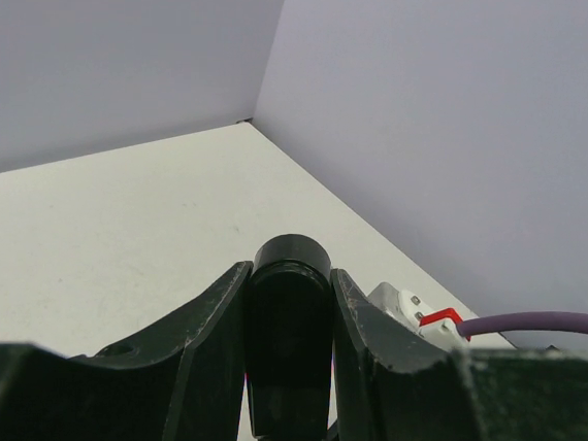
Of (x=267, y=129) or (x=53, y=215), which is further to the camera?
(x=267, y=129)

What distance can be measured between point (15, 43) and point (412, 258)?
681 mm

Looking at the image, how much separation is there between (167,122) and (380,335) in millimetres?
743

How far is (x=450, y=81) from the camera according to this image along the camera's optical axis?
0.618 metres

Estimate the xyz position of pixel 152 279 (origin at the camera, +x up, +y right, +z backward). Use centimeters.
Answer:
(-7.6, -18.3, -52.4)

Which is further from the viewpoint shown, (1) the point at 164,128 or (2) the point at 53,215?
(1) the point at 164,128

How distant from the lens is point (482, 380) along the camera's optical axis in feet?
0.105

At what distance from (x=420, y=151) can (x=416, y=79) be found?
4.61 inches

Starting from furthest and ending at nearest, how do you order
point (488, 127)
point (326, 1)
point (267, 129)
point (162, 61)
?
point (267, 129)
point (326, 1)
point (162, 61)
point (488, 127)

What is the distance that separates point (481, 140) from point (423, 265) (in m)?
0.250

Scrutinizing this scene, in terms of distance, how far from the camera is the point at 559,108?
0.536 meters

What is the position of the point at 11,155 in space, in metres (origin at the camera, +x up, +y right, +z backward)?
(0.094, -0.403, -0.586)

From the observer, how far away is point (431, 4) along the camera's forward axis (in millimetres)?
601

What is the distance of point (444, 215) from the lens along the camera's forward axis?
692 millimetres

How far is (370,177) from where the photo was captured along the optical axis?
0.766m

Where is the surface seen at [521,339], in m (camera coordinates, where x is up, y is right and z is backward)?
(-0.202, 0.386, -0.668)

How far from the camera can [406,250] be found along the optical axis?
30.00 inches

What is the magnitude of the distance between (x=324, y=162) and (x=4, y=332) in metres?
0.592

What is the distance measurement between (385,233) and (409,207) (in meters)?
0.076

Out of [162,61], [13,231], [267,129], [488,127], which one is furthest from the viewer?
[267,129]

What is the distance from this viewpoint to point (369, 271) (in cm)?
65.7

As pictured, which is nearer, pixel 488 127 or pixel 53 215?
pixel 53 215

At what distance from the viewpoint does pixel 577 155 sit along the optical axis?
1.765 ft
